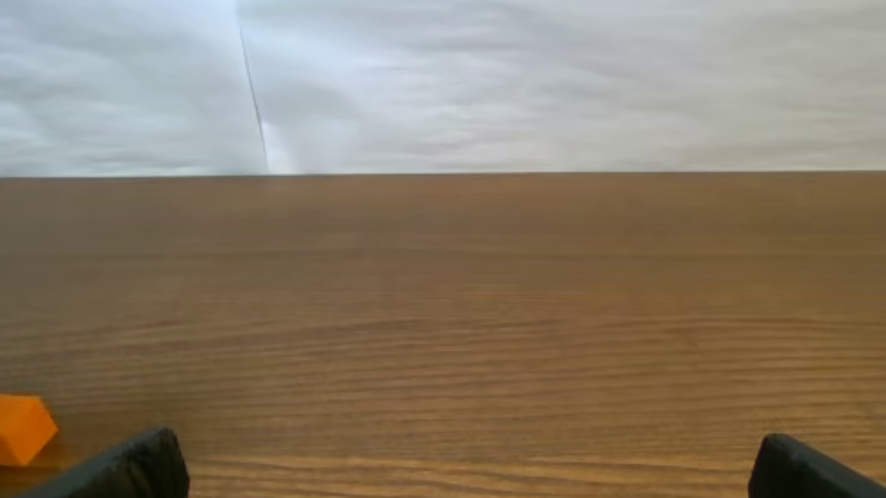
**Question:** gripper to the orange cube: go left or go right?
**Answer:** Left

**Question:** Approach-axis distance from fingertips to the orange cube, please.
**Answer:** 0.156 meters

